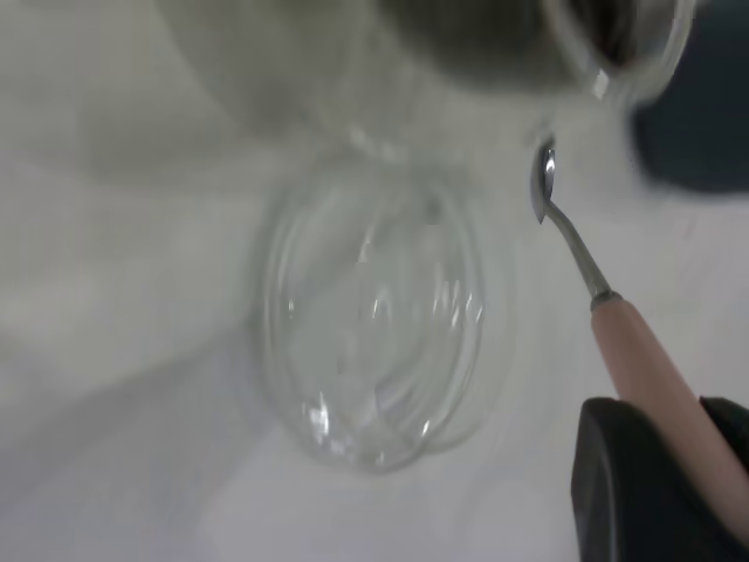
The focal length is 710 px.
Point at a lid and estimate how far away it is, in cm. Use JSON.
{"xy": [375, 322], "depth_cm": 21.5}
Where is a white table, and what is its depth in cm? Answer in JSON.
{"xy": [105, 293], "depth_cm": 15.2}
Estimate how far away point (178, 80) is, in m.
0.163
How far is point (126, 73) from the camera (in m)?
0.154
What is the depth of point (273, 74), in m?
0.184
